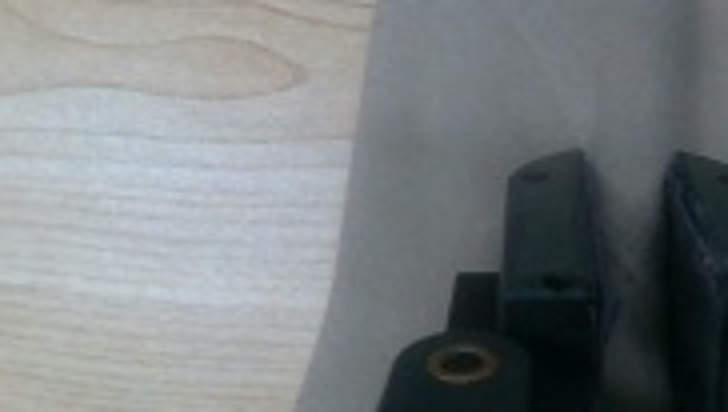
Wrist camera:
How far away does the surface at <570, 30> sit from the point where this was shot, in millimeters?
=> Maybe 107 millimeters.
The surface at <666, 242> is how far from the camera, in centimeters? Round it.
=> Close to 9 centimeters.
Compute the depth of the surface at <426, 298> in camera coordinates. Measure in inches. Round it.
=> 4 inches.
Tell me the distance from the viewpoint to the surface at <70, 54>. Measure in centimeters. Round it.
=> About 14 centimeters from the camera.
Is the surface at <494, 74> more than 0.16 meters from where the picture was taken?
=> no
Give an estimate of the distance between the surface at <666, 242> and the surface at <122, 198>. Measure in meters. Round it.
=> The distance is about 0.08 meters.
